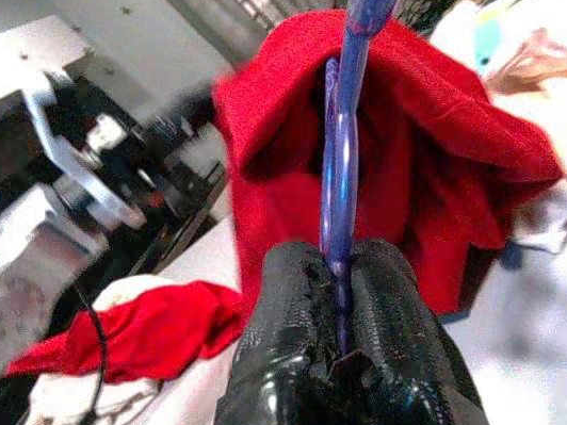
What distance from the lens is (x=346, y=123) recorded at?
94 mm

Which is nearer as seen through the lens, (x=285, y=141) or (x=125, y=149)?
(x=285, y=141)

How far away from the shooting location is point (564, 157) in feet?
0.730

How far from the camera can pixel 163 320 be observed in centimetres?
51.0

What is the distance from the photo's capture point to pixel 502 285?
0.739 feet

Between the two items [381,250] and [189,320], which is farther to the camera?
[189,320]

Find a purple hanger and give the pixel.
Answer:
(340, 170)

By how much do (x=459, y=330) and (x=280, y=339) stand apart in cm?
19.5

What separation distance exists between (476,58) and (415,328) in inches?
12.25

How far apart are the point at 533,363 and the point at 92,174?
279 mm

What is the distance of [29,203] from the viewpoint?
29.7cm

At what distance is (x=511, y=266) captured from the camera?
23.0 cm

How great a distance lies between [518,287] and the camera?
0.711 ft

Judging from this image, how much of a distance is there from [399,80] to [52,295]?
27.2cm

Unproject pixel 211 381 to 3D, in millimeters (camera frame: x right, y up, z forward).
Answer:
(-71, -167, 426)

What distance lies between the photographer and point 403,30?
18.6cm

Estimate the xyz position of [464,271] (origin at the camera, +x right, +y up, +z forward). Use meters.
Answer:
(0.109, -0.035, 0.257)

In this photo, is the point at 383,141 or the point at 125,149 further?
the point at 125,149
